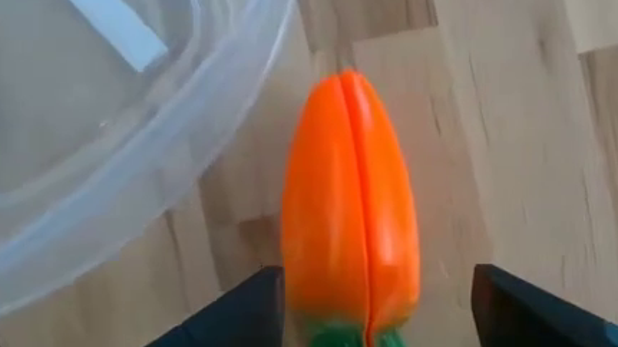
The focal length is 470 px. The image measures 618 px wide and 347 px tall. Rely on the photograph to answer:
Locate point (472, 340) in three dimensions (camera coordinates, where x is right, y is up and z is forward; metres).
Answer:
(0.054, -0.055, 0.146)

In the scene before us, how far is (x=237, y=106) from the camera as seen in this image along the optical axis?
0.154 metres

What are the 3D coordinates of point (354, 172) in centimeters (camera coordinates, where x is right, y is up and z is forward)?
(1.2, 0.0, 11.5)

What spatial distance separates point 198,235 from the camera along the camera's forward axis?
0.494ft

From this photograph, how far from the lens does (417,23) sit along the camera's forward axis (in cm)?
15.6

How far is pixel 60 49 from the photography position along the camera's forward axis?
156mm

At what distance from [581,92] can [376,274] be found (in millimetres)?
101

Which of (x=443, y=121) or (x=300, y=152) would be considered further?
(x=443, y=121)

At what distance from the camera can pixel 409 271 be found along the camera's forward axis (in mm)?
114

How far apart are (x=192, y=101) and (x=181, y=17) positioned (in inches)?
1.09

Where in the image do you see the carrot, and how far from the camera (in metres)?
(353, 233), 0.112 metres

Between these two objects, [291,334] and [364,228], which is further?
[291,334]

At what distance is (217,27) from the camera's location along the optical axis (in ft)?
0.513

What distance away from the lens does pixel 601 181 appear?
0.150 meters

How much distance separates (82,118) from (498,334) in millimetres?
136

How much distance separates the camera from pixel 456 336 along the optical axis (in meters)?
0.146

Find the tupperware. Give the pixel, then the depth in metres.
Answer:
(43, 132), 0.153 metres

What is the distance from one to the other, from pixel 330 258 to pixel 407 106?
65 mm
